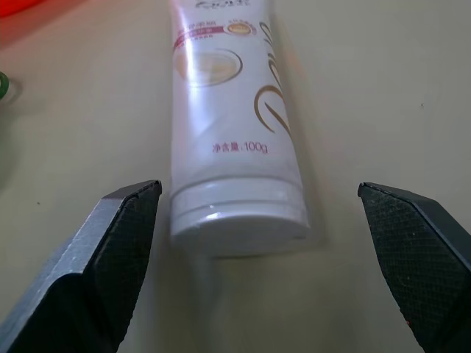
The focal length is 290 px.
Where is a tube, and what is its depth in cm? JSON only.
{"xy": [234, 132], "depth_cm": 9.4}
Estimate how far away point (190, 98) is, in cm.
10.6
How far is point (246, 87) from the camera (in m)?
0.106
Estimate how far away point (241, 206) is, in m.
0.080
